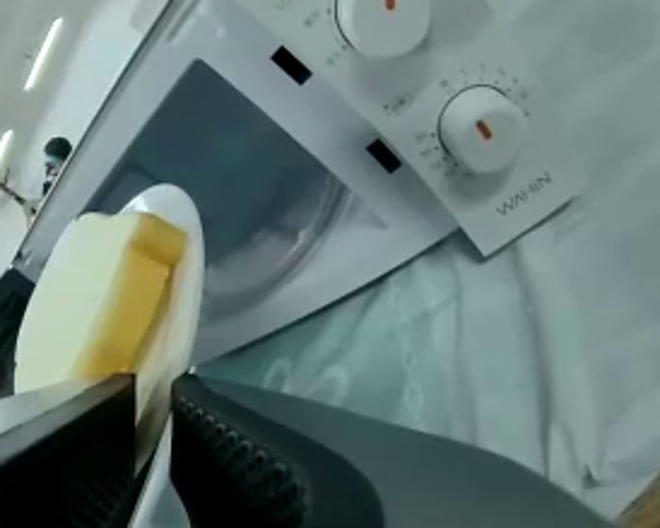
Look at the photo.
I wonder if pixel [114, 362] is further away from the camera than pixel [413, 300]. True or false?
False

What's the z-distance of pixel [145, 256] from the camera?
11.1 cm

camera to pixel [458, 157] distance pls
18.6 cm

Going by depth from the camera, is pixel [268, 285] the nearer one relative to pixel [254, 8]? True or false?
False

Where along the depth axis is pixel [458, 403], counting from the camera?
22.4 cm

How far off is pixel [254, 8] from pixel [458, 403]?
23.3 cm

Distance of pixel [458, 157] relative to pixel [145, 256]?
15.4 cm

